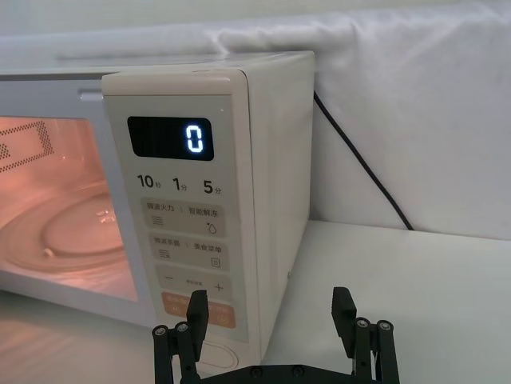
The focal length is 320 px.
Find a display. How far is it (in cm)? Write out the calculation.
Pixel: (168, 138)
Edge pixels: (170, 158), (171, 118)
Span in pixels = √((171 − 170)² + (158 − 118)²) = 40 px
Physical span ≈ 2.3 cm
Distance from the camera = focal length × physical span ÷ span in pixels = 320 × 2.3 ÷ 40 = 18.4 cm
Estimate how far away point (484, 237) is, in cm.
43.8
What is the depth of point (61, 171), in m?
0.514
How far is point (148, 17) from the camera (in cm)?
50.3
